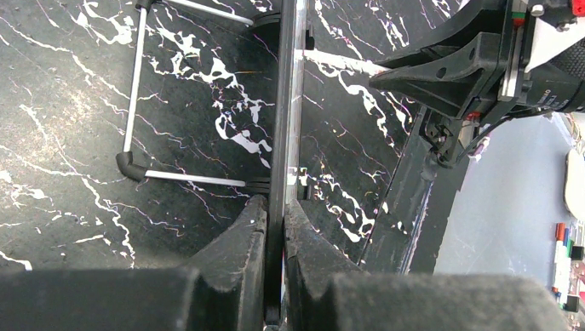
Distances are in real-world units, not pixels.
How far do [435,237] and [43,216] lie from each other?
0.44m

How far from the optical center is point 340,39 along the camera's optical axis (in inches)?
16.94

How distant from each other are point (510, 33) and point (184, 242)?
0.26 m

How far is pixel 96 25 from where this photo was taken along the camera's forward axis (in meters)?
0.27

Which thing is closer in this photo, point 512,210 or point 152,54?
point 152,54

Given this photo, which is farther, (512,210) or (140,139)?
(512,210)

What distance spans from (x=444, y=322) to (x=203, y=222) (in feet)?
0.94

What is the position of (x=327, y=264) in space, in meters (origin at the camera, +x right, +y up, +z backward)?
(0.007, -0.021, -0.080)

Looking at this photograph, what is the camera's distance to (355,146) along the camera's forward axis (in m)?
0.42

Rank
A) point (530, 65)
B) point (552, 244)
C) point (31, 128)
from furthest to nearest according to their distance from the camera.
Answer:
point (552, 244), point (31, 128), point (530, 65)

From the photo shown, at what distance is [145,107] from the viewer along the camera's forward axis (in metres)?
0.28

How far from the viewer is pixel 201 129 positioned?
31.1cm

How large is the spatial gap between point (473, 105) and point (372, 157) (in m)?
0.17

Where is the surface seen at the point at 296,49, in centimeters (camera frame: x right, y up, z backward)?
(0.2, 4.4, -14.1)

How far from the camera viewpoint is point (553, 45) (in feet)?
0.63

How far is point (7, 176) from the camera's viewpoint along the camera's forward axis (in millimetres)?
226

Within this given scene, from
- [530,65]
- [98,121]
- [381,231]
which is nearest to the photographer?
[530,65]

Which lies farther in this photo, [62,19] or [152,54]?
[152,54]

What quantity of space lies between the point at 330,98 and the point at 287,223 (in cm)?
31.4

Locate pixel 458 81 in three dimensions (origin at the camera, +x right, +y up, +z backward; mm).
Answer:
(114, 58, -256)

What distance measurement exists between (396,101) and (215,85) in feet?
0.84

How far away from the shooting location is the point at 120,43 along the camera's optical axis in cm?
27.9

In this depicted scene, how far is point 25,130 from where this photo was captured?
9.24 inches
